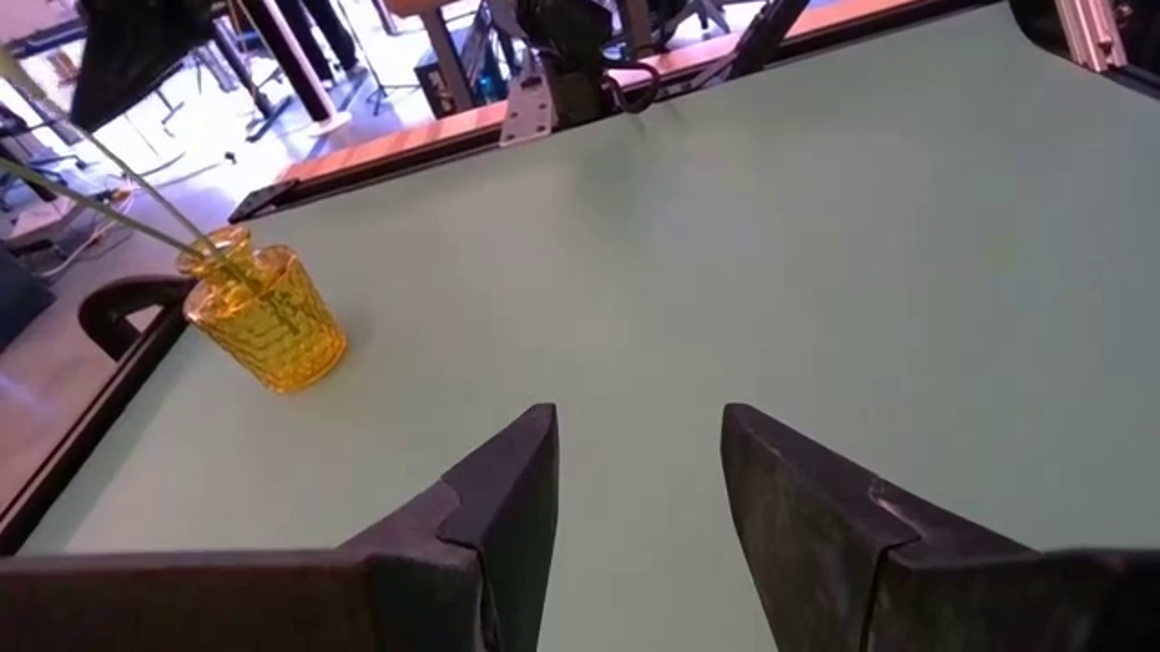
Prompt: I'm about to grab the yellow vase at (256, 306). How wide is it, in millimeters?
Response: 68 millimeters

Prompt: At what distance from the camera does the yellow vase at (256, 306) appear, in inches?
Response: 13.6 inches

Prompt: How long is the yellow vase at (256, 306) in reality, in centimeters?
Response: 9.8 centimeters

